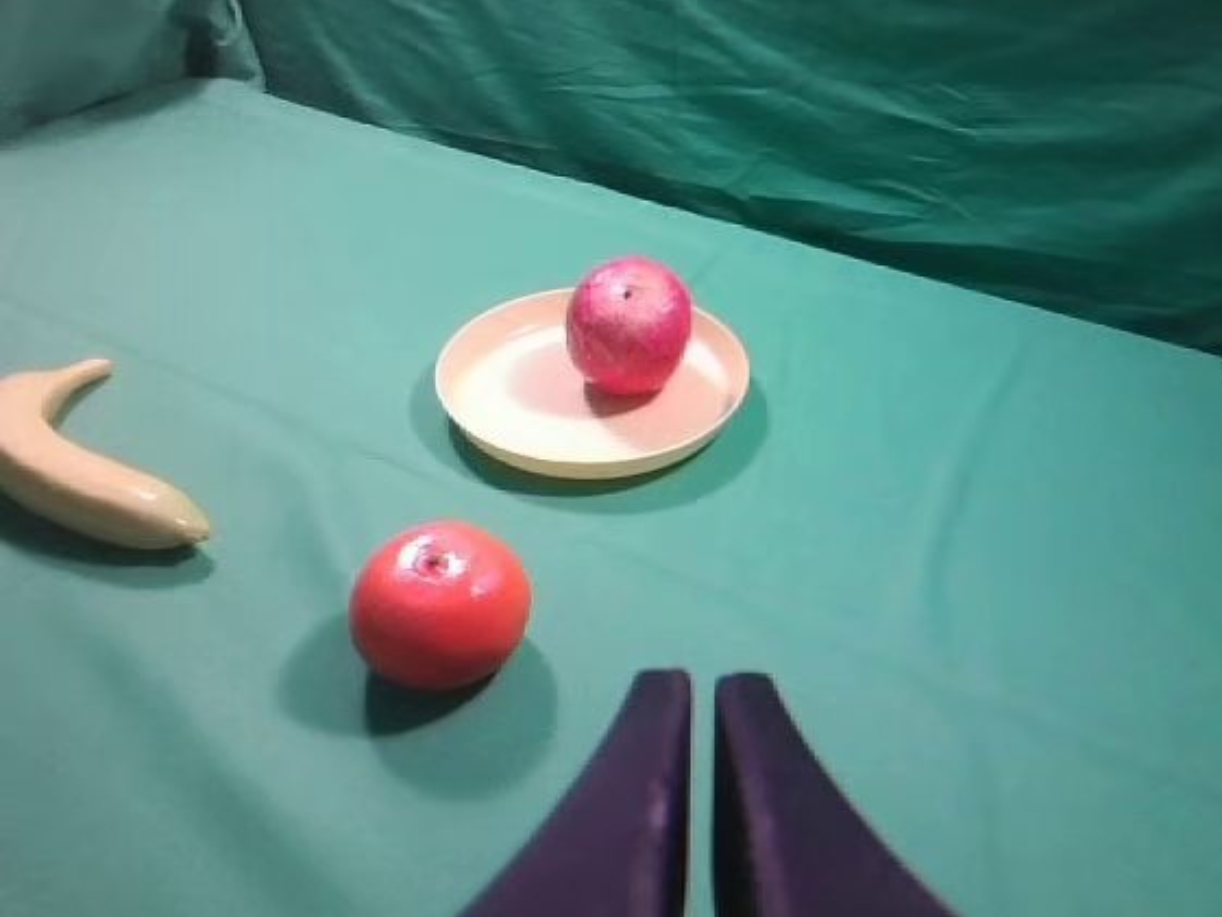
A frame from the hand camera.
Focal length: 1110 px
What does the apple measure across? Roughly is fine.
7 cm.
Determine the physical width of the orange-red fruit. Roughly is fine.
7 cm.
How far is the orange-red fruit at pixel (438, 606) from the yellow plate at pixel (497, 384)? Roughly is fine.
24 cm.
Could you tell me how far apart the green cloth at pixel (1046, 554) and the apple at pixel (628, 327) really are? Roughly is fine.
25 cm.
